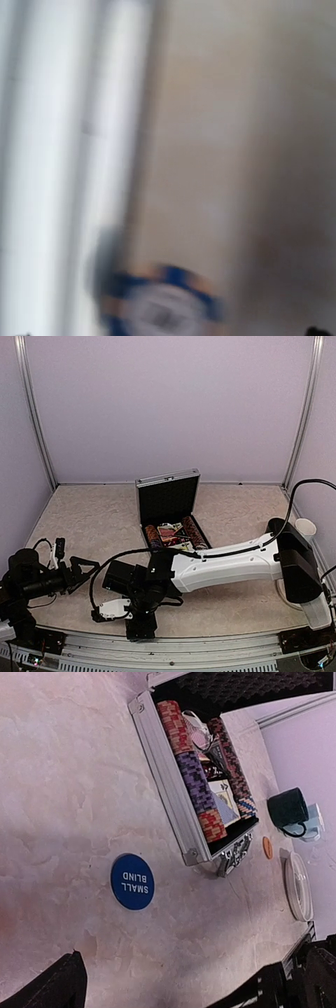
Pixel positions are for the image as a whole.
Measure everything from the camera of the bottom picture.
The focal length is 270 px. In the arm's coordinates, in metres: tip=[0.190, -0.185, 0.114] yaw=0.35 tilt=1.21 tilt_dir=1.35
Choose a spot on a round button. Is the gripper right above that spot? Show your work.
Round button: pixel (132, 881)
Spot straight below the gripper: (58, 957)
Error right in the image ~ 0.061 m
Error up in the image ~ 0.068 m
Image right, in the arm's axes = (cos(yaw), sin(yaw)) = (cos(0.35), sin(0.35)) = (0.939, 0.343)
Image up, in the arm's axes = (-sin(yaw), cos(yaw)) = (-0.343, 0.939)
Move = error right * image right + error up * image up = 0.061 * (0.939, 0.343) + 0.068 * (-0.343, 0.939) = (0.034, 0.085) m
Target = tip + move = (0.190, -0.185) + (0.034, 0.085) = (0.224, -0.100) m
Distance to move = sqrt(0.034**2 + 0.085**2) = 0.092 m
Lined up (within 0.02 m)? 0.092 >= 0.02, so no
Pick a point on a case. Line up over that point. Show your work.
Case: pixel (165, 783)
Spot straight below the gripper: (58, 957)
Error right in the image ~ 0.089 m
Error up in the image ~ 0.183 m
Image right, in the arm's axes = (cos(yaw), sin(yaw)) = (cos(0.35), sin(0.35)) = (0.939, 0.343)
Image up, in the arm's axes = (-sin(yaw), cos(yaw)) = (-0.343, 0.939)
Move = error right * image right + error up * image up = 0.089 * (0.939, 0.343) + 0.183 * (-0.343, 0.939) = (0.021, 0.202) m
Target = tip + move = (0.190, -0.185) + (0.021, 0.202) = (0.211, 0.017) m
Distance to move = sqrt(0.021**2 + 0.202**2) = 0.203 m
Already lined up (within 0.02 m)? 0.203 >= 0.02, so no
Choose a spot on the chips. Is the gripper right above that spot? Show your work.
Chips: pixel (191, 779)
Spot straight below the gripper: (58, 957)
Error right in the image ~ 0.104 m
Error up in the image ~ 0.187 m
Image right, in the arm's axes = (cos(yaw), sin(yaw)) = (cos(0.35), sin(0.35)) = (0.939, 0.343)
Image up, in the arm's axes = (-sin(yaw), cos(yaw)) = (-0.343, 0.939)
Move = error right * image right + error up * image up = 0.104 * (0.939, 0.343) + 0.187 * (-0.343, 0.939) = (0.034, 0.211) m
Target = tip + move = (0.190, -0.185) + (0.034, 0.211) = (0.224, 0.026) m
Distance to move = sqrt(0.034**2 + 0.211**2) = 0.214 m
Lined up (within 0.02 m)? 0.214 >= 0.02, so no
